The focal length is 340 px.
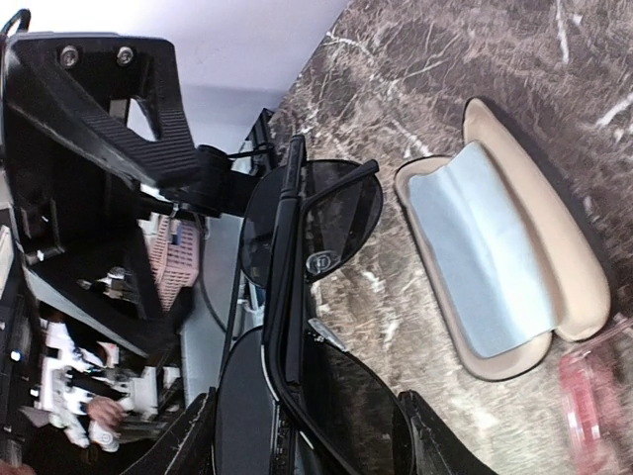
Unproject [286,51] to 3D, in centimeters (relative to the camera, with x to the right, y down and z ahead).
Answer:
(-3.6, -31.9, 52.1)

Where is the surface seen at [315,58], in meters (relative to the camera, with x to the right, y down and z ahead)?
(0.012, -0.281, 0.481)

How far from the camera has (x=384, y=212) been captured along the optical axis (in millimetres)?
299

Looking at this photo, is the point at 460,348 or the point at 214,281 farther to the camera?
the point at 214,281

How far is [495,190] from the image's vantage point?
194 mm

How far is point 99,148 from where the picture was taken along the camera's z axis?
74 millimetres

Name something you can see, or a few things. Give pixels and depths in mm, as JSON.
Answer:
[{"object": "blue cloth", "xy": [485, 257], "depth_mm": 195}, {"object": "black sunglasses", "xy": [325, 212], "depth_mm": 118}, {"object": "open case", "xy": [578, 296], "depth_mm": 140}]

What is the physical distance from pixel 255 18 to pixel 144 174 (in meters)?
0.52

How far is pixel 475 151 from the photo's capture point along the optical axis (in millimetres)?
208

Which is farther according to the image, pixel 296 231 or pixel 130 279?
pixel 130 279

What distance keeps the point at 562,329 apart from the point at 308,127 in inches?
15.42

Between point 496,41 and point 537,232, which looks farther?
point 496,41

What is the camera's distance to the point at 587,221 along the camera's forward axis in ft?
0.39

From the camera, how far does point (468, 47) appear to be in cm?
24.1

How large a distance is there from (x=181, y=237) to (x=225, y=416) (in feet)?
2.32

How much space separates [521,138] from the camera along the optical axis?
15.1cm

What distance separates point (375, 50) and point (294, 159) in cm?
30.7

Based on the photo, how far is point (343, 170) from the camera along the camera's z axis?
12.9cm
